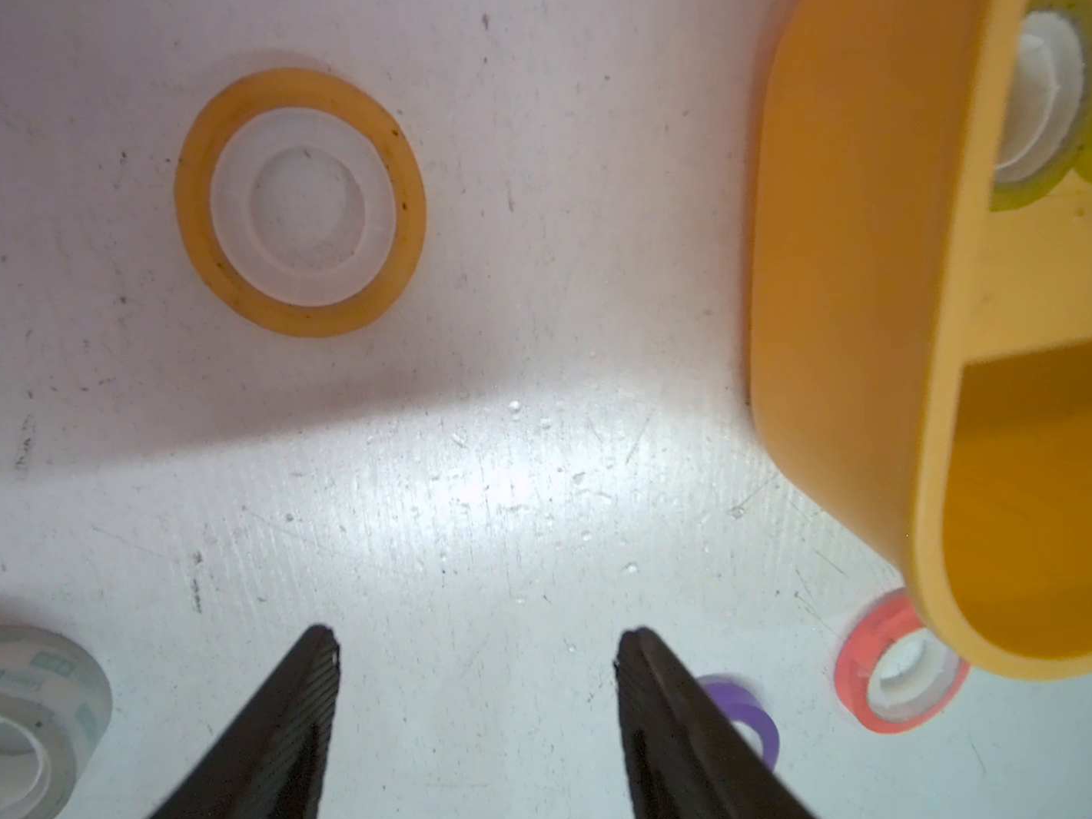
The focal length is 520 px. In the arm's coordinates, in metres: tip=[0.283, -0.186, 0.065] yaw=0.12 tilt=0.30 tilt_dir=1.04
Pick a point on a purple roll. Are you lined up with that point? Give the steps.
Purple roll: pixel (757, 717)
Going straight down, the gripper lands at: (438, 510)
Error right in the image: about 0.111 m
Error up in the image: about -0.084 m
Image right, in the arm's axes = (cos(yaw), sin(yaw)) = (cos(0.12), sin(0.12)) = (0.993, 0.120)
Image up, in the arm's axes = (-sin(yaw), cos(yaw)) = (-0.120, 0.993)
Move = error right * image right + error up * image up = 0.111 * (0.993, 0.120) + (-0.084) * (-0.120, 0.993) = (0.120, -0.070) m
Target = tip + move = (0.283, -0.186) + (0.120, -0.070) = (0.403, -0.256) m
Length of the move = sqrt(0.120^2 + (-0.070)^2) = 0.139 m
Lined up (within 0.02 m)? 0.139 >= 0.02, so no
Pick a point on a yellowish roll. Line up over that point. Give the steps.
Yellowish roll: pixel (1059, 48)
Going straight down, the gripper lands at: (438, 510)
Error right in the image: about 0.160 m
Error up in the image: about 0.116 m
Image right, in the arm's axes = (cos(yaw), sin(yaw)) = (cos(0.12), sin(0.12)) = (0.993, 0.120)
Image up, in the arm's axes = (-sin(yaw), cos(yaw)) = (-0.120, 0.993)
Move = error right * image right + error up * image up = 0.160 * (0.993, 0.120) + 0.116 * (-0.120, 0.993) = (0.145, 0.134) m
Target = tip + move = (0.283, -0.186) + (0.145, 0.134) = (0.428, -0.052) m
Length of the move = sqrt(0.145^2 + 0.134^2) = 0.197 m
Lined up before the move (within 0.02 m)? 0.197 >= 0.02, so no
